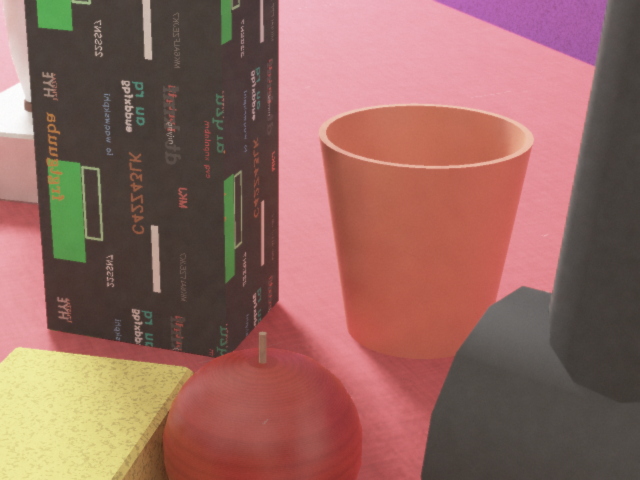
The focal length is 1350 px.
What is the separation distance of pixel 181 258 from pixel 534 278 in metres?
0.188

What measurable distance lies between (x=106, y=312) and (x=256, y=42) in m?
0.133

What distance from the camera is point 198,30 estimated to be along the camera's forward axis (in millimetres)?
522

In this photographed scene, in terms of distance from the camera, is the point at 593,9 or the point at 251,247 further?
the point at 593,9

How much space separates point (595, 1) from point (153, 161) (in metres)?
0.566

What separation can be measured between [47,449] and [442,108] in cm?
26.2

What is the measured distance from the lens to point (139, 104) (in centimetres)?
54.2

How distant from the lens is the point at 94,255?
0.575 m

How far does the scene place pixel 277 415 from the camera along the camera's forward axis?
421 mm

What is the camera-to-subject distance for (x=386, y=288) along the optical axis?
1.844 feet

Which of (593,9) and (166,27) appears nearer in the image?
(166,27)

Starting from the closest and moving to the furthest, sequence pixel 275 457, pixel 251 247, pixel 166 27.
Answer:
pixel 275 457, pixel 166 27, pixel 251 247

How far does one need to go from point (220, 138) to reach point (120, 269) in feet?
0.258

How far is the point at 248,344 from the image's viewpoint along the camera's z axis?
587mm

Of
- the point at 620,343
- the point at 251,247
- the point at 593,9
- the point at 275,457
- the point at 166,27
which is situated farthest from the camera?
the point at 593,9

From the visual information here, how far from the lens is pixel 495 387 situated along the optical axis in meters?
0.266

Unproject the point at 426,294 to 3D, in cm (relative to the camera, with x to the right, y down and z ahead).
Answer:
(4.4, 2.2, 55.9)

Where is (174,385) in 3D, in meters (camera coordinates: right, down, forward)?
(-0.050, 0.050, 0.469)

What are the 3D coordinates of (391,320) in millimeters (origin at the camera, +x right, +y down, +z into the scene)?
(30, 34, 569)

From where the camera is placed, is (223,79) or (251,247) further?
(251,247)

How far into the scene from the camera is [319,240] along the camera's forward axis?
0.699 metres

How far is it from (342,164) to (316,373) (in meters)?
0.132

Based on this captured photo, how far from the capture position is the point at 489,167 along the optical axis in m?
0.536
